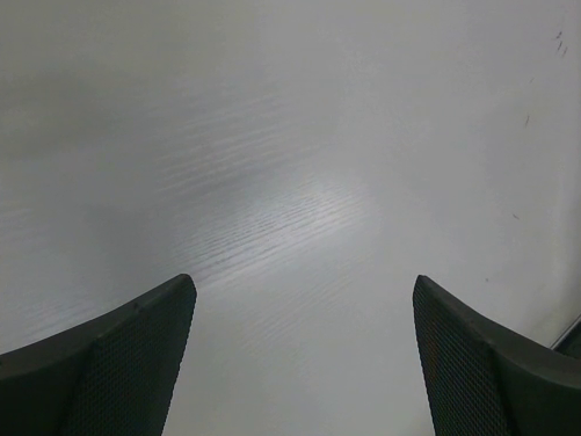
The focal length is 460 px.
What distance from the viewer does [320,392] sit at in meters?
0.333

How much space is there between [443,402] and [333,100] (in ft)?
0.670

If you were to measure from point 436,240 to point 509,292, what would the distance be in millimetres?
174

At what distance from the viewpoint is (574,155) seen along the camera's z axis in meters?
0.505

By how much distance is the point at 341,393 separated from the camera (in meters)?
0.347

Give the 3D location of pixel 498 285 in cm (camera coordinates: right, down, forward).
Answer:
(21.9, 7.2, 46.4)

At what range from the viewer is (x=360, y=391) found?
0.361m

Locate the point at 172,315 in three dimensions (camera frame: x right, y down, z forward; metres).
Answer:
(-0.033, 0.028, 0.130)

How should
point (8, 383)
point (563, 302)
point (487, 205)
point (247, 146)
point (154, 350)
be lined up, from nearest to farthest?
1. point (8, 383)
2. point (154, 350)
3. point (247, 146)
4. point (487, 205)
5. point (563, 302)

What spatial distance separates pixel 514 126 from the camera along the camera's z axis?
0.409 meters

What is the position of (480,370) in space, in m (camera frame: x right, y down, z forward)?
(0.037, 0.029, 0.084)

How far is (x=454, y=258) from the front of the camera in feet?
1.307

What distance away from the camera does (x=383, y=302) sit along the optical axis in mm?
352

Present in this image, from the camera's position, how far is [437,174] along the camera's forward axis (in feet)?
1.167

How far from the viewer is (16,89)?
18.4 cm

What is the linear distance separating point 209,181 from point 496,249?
0.326m

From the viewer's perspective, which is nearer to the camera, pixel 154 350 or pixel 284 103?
pixel 154 350

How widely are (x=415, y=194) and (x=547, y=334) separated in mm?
387

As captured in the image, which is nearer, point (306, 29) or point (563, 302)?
point (306, 29)

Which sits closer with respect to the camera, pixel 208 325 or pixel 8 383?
pixel 8 383

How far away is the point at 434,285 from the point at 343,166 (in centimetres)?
17.0

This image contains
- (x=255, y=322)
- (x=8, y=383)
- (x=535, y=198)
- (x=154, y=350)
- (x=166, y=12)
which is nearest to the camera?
(x=8, y=383)

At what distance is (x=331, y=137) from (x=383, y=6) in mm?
88
